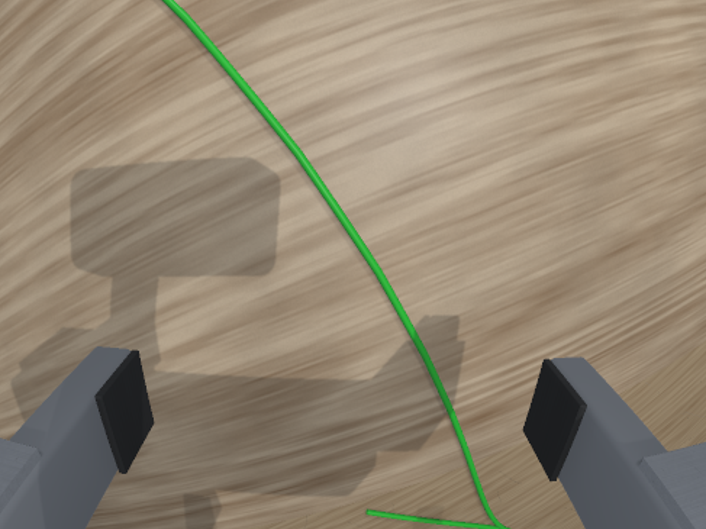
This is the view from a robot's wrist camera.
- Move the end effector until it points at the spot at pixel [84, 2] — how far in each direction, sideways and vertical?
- Needs 0.108 metres left and 0.130 metres up to point at the spot at pixel [84, 2].
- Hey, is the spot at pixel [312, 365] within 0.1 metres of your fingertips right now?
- Yes
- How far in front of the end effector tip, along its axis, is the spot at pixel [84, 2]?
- The spot at pixel [84, 2]: 0.074 metres.
